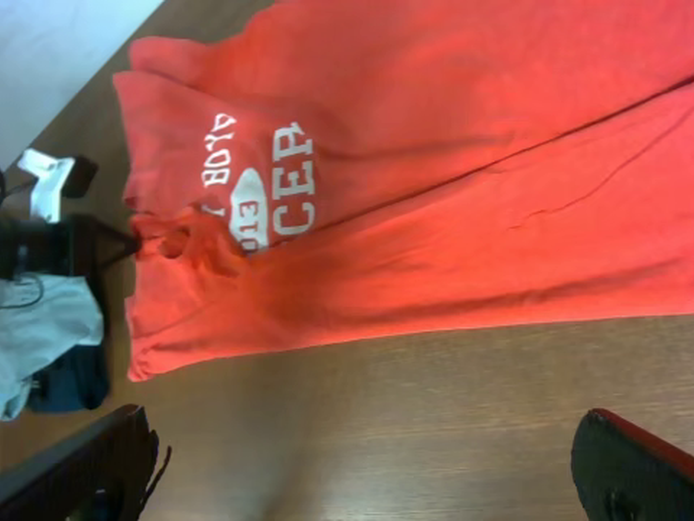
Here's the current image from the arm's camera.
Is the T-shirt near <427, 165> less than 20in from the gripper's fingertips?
Yes.

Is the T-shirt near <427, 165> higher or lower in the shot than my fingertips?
Higher.

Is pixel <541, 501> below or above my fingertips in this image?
Below.

